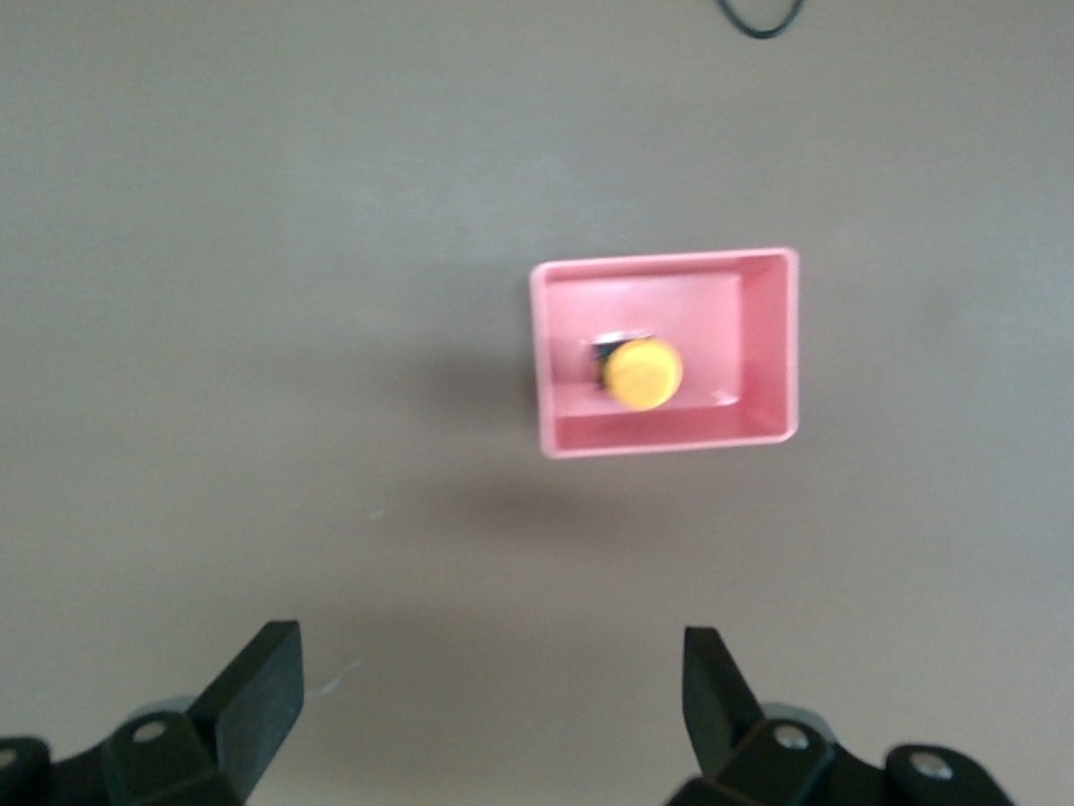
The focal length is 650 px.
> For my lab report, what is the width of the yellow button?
~40 millimetres
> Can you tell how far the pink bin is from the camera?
~426 millimetres
